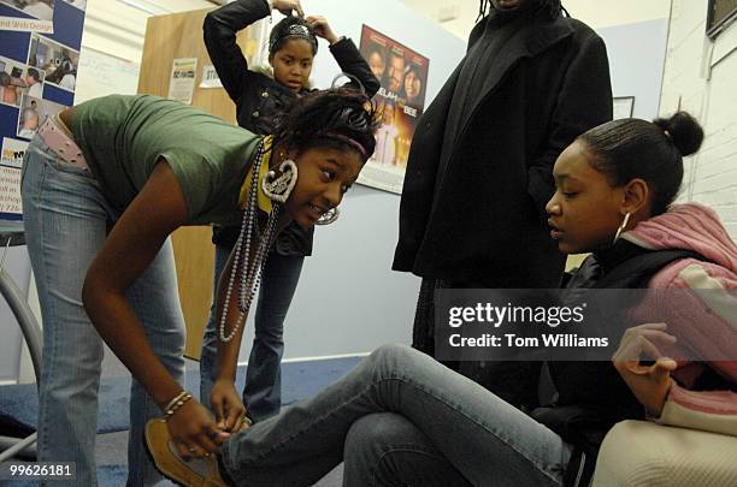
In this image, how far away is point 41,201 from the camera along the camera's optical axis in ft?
3.15

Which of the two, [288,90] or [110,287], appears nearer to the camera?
[110,287]

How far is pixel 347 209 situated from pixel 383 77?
727 millimetres

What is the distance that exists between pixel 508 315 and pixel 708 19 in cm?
181

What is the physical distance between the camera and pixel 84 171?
3.23ft

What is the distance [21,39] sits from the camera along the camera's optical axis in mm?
1706

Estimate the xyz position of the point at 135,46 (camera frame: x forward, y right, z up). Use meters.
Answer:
(3.51, -1.36, 1.15)

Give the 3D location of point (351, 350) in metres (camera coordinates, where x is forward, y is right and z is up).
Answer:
(3.26, -0.09, -0.58)

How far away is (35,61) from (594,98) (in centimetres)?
154

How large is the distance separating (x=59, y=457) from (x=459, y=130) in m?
0.92

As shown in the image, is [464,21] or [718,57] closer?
[718,57]

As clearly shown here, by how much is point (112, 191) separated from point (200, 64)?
6.27ft

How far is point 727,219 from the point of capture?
1.88 m

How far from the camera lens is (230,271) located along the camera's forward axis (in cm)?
107

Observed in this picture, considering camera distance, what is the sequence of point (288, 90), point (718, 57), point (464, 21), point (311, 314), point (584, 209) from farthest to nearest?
point (464, 21)
point (311, 314)
point (718, 57)
point (288, 90)
point (584, 209)

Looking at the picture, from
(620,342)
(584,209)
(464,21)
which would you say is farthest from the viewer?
(464,21)

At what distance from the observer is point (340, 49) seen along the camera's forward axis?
5.97ft

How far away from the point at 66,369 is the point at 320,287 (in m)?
2.08

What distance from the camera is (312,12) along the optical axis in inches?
107

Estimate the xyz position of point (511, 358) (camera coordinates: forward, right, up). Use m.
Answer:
(1.03, 0.24, -0.20)

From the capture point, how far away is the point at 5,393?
1.96 meters

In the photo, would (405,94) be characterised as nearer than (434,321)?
No

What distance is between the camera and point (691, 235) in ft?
2.48
